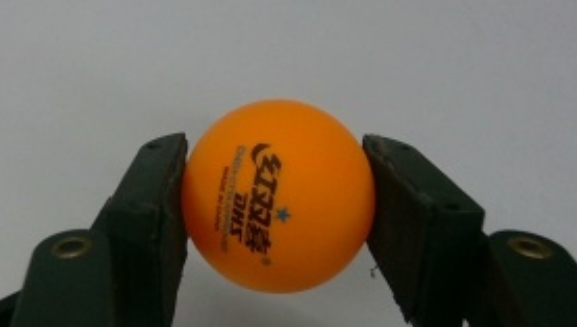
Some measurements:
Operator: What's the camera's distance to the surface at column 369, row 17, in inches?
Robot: about 8.5in
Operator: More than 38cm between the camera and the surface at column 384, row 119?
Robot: no
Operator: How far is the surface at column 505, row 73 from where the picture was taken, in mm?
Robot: about 214mm
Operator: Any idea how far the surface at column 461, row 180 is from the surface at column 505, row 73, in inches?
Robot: about 2.5in
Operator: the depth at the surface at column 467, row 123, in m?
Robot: about 0.198m
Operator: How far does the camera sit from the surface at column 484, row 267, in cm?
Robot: about 7.1cm
